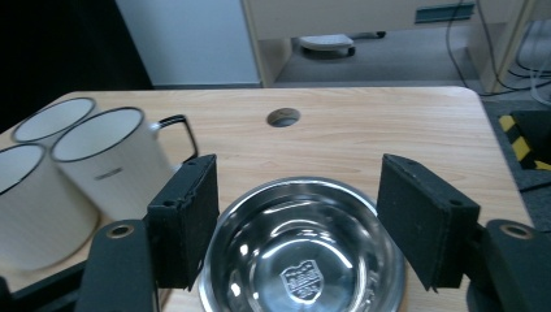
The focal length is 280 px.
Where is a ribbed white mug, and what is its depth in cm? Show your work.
Pixel: (48, 220)
Edge pixels: (49, 157), (49, 264)
Size in the image = 264 - 157 = 107 px
Physical size ≈ 10.4 cm
Distance = focal length · physical size / size in the image = 280 · 10.4 / 107 = 27.2 cm
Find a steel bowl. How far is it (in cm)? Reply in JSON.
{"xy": [304, 255], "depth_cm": 23.1}
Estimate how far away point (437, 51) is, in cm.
169.3
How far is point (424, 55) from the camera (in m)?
1.686
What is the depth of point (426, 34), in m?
1.890
